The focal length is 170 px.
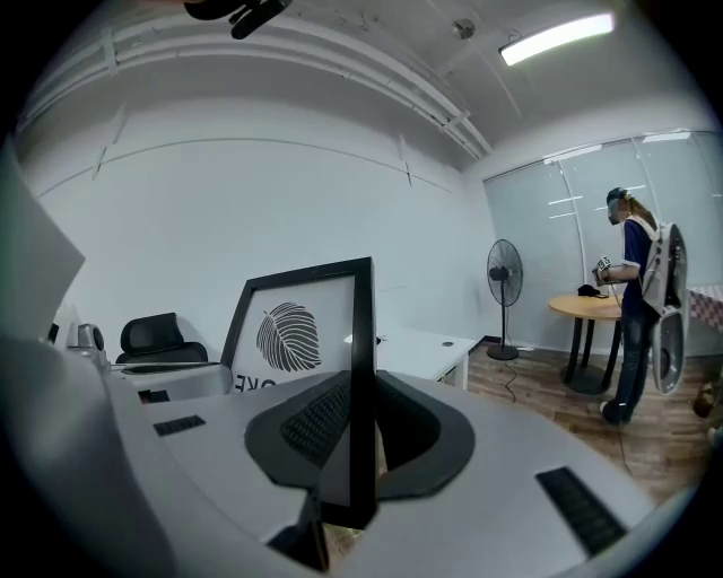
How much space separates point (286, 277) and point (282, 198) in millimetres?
992

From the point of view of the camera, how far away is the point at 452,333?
1793 millimetres

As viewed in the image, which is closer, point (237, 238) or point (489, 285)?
point (237, 238)

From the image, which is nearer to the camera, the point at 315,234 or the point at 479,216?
the point at 315,234

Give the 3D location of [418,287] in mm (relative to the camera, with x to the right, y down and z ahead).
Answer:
(496, -7, 1488)

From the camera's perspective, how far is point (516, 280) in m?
1.679

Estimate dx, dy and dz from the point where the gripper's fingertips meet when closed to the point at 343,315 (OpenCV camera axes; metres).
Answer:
(-0.008, -0.031, 0.026)

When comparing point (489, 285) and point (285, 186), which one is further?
point (489, 285)

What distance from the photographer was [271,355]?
13.1 centimetres

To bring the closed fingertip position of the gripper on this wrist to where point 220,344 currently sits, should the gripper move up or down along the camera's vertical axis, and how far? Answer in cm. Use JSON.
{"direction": "down", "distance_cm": 24.4}

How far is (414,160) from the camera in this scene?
1551 mm

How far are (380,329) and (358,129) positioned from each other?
1.720m

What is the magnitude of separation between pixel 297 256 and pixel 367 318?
0.929 meters

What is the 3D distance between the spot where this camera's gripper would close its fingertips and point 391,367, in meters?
0.728

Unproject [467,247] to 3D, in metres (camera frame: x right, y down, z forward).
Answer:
(1.397, -0.542, 2.060)

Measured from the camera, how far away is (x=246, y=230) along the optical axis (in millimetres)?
795

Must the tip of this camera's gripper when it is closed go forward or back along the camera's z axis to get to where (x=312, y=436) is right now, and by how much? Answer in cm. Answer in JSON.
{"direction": "back", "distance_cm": 4.5}

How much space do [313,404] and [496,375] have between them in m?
2.255

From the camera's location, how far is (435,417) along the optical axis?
0.179 feet

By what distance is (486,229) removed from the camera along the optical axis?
2.098 meters

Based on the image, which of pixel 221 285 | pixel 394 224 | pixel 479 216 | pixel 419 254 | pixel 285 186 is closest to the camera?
pixel 221 285

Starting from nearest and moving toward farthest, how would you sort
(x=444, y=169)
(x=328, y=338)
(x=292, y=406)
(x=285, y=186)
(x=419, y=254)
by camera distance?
(x=292, y=406) < (x=328, y=338) < (x=285, y=186) < (x=419, y=254) < (x=444, y=169)

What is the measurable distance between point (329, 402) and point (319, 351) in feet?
0.174

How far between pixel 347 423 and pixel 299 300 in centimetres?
10.2

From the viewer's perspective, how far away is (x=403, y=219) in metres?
1.418

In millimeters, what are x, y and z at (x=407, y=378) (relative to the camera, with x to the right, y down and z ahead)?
(27, 55, 94)

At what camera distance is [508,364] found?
1.590 m
